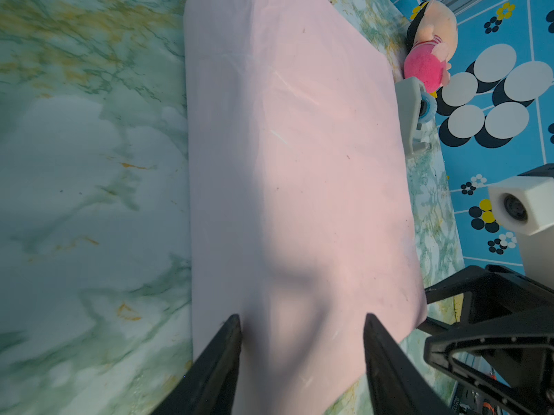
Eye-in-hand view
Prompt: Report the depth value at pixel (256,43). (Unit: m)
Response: About 0.105m.

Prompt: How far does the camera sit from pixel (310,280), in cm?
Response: About 10.5cm.

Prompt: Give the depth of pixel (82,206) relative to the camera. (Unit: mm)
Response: About 123mm.

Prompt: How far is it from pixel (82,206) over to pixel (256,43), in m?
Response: About 0.111m.

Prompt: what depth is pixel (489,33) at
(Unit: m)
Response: About 0.473m.

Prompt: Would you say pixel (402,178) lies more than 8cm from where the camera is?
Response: Yes.

